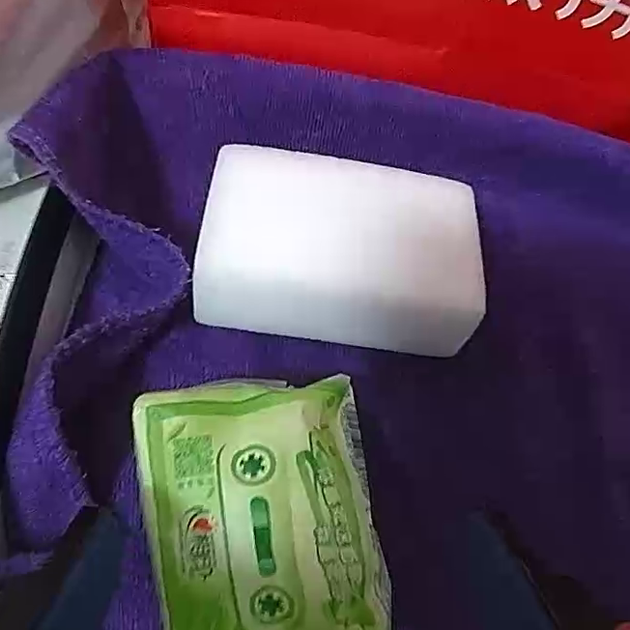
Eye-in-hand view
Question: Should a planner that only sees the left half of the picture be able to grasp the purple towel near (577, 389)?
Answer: No.

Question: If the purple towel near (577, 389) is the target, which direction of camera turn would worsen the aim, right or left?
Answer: Left.

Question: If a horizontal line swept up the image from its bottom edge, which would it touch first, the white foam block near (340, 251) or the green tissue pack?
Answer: The green tissue pack.

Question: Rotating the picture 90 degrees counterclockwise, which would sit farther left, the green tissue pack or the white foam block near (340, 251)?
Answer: The white foam block.

